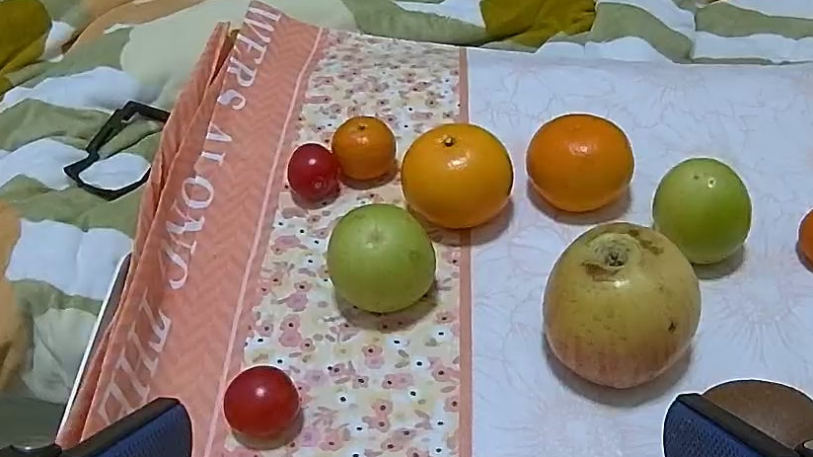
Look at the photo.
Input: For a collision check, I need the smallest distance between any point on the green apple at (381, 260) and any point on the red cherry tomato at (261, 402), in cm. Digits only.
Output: 5
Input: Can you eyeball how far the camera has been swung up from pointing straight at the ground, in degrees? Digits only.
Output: 44
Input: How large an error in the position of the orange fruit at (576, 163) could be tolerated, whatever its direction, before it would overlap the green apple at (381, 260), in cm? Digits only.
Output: 8
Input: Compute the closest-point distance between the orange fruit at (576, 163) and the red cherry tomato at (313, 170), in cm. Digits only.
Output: 11
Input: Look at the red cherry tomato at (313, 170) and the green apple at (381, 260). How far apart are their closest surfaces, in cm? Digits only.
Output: 6
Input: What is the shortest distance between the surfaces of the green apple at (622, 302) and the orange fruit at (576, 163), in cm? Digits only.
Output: 6
